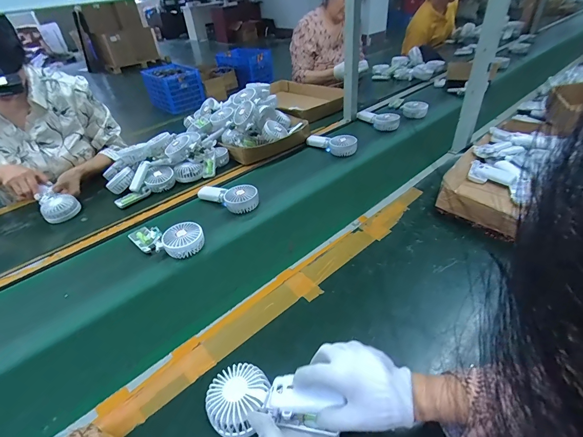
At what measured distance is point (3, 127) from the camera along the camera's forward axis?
88.1 centimetres

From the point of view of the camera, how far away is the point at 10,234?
0.849m

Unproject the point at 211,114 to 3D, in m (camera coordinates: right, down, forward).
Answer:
(-0.275, -0.357, 1.084)

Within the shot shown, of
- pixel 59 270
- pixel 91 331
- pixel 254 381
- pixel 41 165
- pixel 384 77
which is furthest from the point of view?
pixel 384 77

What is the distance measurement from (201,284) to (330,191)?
1.211 feet

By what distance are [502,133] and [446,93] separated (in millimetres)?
634

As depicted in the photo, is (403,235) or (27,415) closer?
(27,415)

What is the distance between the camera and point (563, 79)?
132.3 cm

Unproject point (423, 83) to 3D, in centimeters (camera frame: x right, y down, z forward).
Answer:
(67.2, -69.1, 161.8)

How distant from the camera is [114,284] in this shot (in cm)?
67.4

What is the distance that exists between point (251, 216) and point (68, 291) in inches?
16.48

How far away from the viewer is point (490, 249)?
653 mm

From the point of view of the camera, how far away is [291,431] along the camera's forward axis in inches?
15.45

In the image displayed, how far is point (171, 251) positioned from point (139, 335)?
17.7 centimetres

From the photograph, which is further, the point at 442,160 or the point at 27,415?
the point at 442,160

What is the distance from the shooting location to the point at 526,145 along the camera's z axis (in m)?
0.879

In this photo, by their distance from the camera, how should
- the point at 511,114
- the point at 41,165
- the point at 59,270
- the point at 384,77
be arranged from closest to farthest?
the point at 59,270, the point at 41,165, the point at 511,114, the point at 384,77

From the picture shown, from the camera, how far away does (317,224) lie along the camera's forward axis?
0.763 m

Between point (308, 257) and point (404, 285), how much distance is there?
0.638ft

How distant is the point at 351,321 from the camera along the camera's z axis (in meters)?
0.538

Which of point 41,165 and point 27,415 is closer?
point 27,415

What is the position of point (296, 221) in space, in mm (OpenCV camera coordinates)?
(13, 7, 749)

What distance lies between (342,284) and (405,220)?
25.0cm
